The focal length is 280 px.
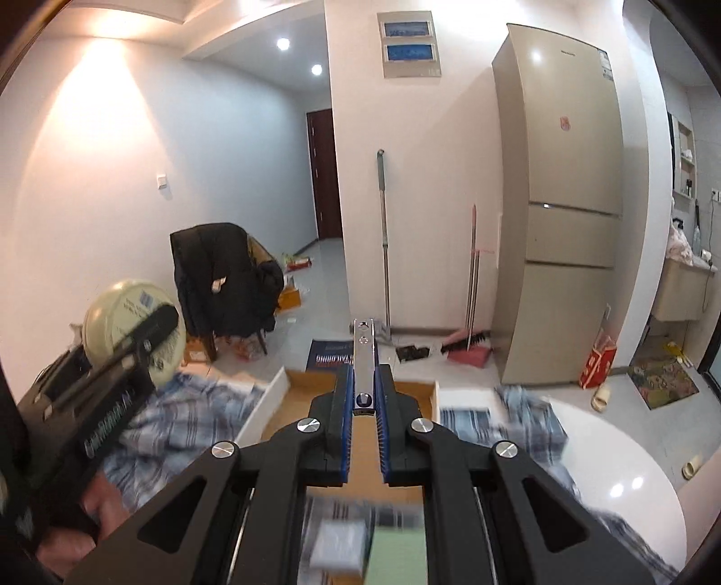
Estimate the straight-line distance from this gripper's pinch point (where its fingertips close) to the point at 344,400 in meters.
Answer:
0.040

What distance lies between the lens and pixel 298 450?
64 millimetres

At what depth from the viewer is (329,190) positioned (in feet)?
13.389

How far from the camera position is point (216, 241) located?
130.6 cm

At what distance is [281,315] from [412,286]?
1.141 metres

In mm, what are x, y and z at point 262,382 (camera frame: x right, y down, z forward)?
(-565, 482, 1508)

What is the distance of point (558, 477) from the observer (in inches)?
7.87

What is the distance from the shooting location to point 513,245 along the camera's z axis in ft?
3.869

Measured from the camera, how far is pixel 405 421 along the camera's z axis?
0.081 m

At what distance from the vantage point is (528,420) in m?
0.303

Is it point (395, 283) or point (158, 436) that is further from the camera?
point (395, 283)

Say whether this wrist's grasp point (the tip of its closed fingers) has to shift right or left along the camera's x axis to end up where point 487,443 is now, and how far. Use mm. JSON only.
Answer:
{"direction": "right", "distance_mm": 161}

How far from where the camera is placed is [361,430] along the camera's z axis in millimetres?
353

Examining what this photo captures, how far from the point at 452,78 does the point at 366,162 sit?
0.726 meters

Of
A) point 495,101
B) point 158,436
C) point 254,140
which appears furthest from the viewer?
point 254,140

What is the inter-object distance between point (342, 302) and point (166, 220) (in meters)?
1.597

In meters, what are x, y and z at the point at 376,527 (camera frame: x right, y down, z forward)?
(0.018, 0.247, 0.225)

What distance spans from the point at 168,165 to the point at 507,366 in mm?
2561

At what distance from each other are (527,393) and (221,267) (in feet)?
4.717

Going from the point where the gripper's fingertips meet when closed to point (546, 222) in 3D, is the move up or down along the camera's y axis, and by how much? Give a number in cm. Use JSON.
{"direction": "up", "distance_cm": 35.6}

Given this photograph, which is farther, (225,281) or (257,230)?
(257,230)

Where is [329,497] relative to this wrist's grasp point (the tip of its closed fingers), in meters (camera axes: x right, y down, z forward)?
(-0.032, 0.170, 0.107)

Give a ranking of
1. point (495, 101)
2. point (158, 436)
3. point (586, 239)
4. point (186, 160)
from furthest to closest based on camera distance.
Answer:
point (186, 160) → point (495, 101) → point (586, 239) → point (158, 436)

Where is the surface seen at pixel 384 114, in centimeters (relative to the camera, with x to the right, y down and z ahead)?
(14.0, -103.5, 128.4)

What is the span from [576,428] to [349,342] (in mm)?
1572

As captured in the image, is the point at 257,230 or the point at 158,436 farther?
the point at 257,230

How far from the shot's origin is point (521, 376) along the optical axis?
125.0cm
